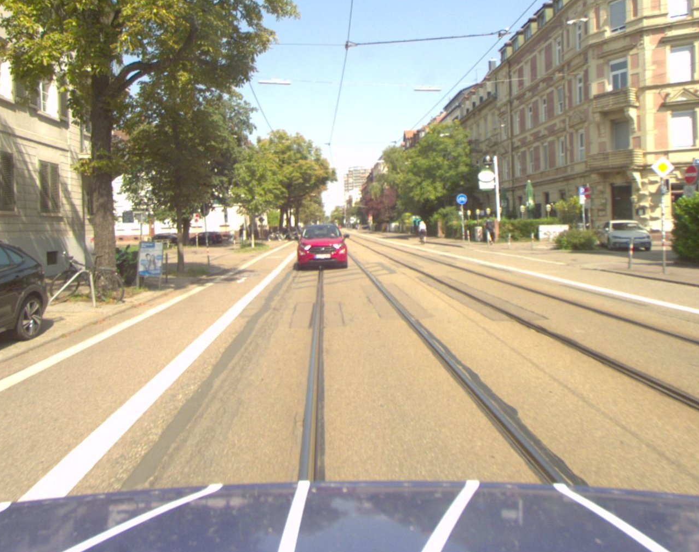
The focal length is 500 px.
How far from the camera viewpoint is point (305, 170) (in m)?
51.4

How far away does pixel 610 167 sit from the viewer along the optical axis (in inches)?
1176

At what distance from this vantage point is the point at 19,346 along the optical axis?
686cm

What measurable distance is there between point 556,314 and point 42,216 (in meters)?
15.0

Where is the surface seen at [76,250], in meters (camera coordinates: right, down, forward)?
(-10.04, -0.94, 17.33)

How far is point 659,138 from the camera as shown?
1141 inches

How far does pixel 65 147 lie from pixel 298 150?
39299 millimetres

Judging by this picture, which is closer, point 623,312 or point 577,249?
point 623,312

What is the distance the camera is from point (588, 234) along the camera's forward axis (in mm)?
27196

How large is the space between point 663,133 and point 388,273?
21.2m

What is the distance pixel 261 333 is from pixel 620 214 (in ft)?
96.9

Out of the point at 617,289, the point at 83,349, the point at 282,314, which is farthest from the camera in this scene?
the point at 617,289

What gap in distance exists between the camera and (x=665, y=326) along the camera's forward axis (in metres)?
8.53

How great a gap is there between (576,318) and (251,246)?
101ft

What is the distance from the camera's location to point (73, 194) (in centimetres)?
1713

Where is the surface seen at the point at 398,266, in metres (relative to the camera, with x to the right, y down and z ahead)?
(1.86, -0.44, 20.47)

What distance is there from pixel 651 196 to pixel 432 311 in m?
25.3

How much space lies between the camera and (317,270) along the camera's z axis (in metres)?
19.4

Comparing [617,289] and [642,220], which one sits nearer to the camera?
[617,289]

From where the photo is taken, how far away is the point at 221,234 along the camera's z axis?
5128 centimetres

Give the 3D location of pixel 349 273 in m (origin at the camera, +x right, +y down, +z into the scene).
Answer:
(-0.08, -0.14, 17.86)

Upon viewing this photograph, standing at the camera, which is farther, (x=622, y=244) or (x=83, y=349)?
(x=622, y=244)

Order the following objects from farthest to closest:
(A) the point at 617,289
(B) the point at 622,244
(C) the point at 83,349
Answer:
(B) the point at 622,244 → (A) the point at 617,289 → (C) the point at 83,349
